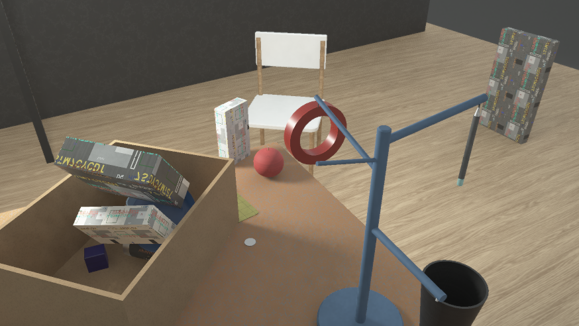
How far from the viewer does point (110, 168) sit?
0.76m

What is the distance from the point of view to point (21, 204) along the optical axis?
99.61 inches

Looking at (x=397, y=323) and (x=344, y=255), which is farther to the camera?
(x=344, y=255)

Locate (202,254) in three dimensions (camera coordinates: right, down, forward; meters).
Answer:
(-0.171, 0.179, 0.850)

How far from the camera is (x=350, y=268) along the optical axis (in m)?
0.90

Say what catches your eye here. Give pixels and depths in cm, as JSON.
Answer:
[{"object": "box", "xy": [124, 224], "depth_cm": 77.8}, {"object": "pen", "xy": [468, 147], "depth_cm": 66.7}]

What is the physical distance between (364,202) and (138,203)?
5.933 ft

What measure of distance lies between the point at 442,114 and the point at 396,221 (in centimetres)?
186.9

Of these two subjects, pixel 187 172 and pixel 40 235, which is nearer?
pixel 40 235

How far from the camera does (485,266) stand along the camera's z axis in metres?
2.11

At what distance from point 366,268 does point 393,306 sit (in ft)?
0.51

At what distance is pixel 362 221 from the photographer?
94.22 inches

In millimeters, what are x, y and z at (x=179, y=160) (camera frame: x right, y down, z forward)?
(-245, -7, 972)

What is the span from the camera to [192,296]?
83.5 cm

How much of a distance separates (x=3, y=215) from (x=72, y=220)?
27.7cm

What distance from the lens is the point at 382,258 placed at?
3.018 ft

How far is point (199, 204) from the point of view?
805 mm

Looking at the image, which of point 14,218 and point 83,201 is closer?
point 14,218
